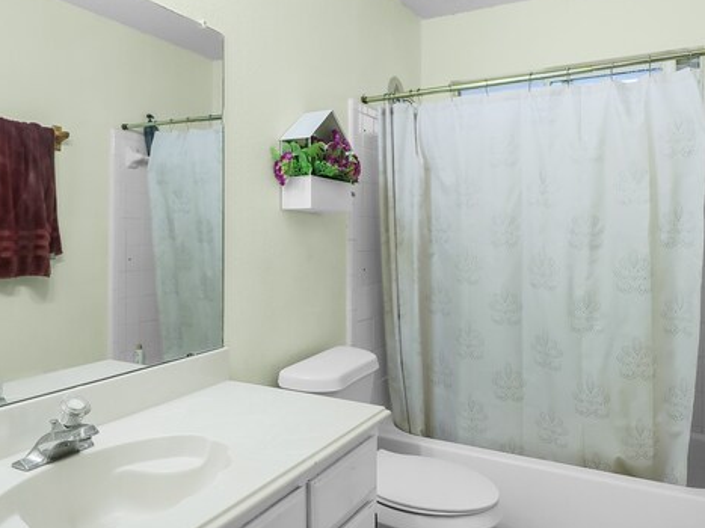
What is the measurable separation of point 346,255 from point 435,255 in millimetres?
376

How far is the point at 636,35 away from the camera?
2.40 m

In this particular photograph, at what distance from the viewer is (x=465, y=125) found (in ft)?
6.89

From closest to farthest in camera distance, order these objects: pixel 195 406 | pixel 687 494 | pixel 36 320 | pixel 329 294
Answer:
1. pixel 36 320
2. pixel 195 406
3. pixel 687 494
4. pixel 329 294

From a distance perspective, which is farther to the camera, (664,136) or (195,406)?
(664,136)

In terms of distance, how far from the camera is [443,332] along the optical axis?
220 centimetres

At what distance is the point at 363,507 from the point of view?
1.26 meters

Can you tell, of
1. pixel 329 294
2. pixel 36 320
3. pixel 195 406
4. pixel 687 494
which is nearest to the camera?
pixel 36 320

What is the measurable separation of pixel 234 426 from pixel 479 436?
49.6 inches

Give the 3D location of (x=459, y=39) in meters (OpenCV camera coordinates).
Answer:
(0.57, -1.20, 2.76)

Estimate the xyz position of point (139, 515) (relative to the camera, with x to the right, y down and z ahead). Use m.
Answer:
(-0.43, 0.51, 1.07)

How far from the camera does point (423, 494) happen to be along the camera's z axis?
64.0 inches

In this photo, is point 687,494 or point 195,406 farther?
point 687,494

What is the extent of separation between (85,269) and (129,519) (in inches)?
21.8

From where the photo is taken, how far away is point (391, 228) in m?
2.26

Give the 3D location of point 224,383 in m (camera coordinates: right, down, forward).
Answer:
(-0.38, 0.36, 1.57)

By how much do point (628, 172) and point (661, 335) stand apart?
57 centimetres

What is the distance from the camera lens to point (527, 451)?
2041 millimetres

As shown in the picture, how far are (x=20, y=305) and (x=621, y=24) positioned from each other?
2.66m

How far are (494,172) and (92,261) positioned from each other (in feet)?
4.81

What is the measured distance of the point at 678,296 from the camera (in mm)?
1751

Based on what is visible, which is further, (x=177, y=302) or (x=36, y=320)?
(x=177, y=302)

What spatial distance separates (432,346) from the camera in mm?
2236
